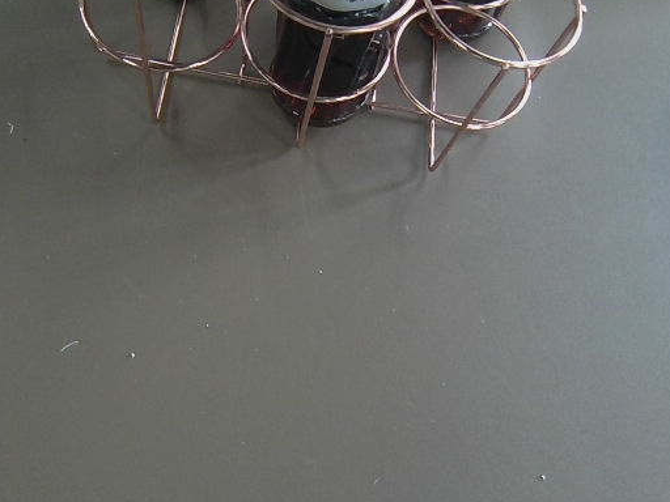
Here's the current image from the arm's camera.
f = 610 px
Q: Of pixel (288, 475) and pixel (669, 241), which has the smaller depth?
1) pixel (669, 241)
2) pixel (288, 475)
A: 2
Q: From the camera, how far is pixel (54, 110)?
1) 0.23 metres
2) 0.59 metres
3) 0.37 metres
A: 3
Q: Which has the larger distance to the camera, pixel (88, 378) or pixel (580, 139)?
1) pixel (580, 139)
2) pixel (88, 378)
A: 1
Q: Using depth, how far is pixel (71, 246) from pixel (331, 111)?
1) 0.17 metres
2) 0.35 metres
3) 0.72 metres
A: 1
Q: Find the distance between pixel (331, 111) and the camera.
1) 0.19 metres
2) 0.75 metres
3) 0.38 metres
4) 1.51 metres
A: 3
